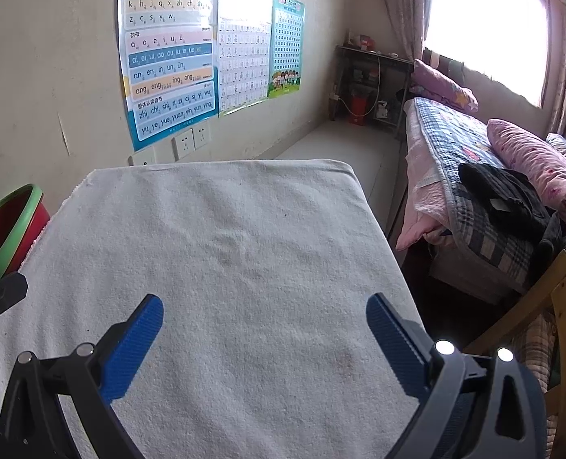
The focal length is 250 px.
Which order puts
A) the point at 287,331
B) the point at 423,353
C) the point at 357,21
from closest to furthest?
the point at 423,353 → the point at 287,331 → the point at 357,21

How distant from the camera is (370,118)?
2.09 metres

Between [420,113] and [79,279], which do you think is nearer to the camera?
[79,279]

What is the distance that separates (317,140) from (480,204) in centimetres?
153.2

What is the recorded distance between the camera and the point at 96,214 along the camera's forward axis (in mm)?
320

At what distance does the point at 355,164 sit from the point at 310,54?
0.81 meters

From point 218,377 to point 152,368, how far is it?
0.06 m

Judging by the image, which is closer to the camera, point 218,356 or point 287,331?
point 218,356

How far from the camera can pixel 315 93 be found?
1.68 m

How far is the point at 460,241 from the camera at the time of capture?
0.32m

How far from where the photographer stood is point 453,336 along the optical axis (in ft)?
1.42

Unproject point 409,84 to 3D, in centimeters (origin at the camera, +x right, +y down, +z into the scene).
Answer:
(114.1, -126.3, 172.9)

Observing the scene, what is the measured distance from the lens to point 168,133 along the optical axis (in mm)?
699

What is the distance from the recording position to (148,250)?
11.10 inches

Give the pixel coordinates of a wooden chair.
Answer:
(552, 296)

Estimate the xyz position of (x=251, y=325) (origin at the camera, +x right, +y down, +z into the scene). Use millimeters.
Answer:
(-29, 93, 227)

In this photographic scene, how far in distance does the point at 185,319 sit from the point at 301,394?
131 mm

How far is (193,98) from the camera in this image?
72.9 centimetres
